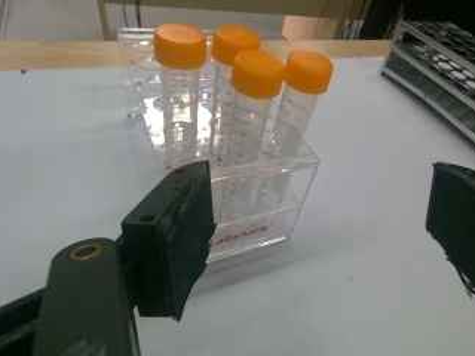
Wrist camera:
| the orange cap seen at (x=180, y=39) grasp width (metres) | 0.020 |
